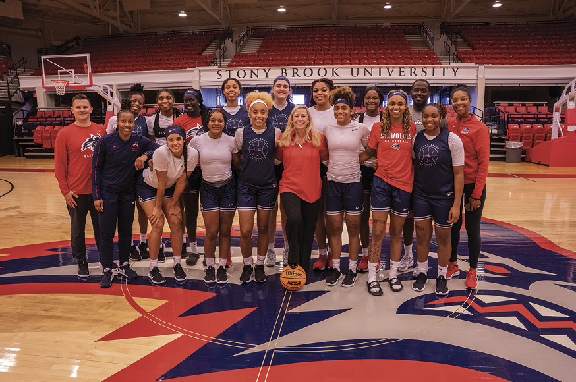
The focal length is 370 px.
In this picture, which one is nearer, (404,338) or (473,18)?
(404,338)

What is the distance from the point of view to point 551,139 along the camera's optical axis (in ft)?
33.5

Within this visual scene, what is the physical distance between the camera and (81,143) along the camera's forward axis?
10.4 ft

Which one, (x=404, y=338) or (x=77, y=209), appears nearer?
(x=404, y=338)

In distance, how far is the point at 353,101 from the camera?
3.05 m

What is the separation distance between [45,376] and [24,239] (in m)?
3.07

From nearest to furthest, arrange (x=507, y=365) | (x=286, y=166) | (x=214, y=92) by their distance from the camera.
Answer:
(x=507, y=365) → (x=286, y=166) → (x=214, y=92)

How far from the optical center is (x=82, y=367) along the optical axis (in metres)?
2.02

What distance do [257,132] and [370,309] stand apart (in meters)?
1.62

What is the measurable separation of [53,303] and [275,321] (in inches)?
67.8

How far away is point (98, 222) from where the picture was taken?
10.9ft

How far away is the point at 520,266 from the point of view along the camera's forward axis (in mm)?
3445

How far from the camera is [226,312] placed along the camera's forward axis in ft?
8.61

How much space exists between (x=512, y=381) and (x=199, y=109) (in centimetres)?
308

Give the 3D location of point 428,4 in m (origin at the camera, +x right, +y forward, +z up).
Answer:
(6.67, 17.38, 8.85)

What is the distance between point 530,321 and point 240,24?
62.4 ft

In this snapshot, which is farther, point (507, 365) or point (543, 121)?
point (543, 121)

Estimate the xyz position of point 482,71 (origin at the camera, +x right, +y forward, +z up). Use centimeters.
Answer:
(703, 1329, 433)

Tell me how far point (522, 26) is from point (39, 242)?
65.1 feet

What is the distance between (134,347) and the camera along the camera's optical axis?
2.21 m

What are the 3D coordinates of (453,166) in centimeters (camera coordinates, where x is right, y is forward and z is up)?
(123, 274, 18)

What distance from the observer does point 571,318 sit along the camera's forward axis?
8.21 ft

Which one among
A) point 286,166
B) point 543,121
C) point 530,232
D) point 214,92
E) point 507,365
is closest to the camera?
point 507,365
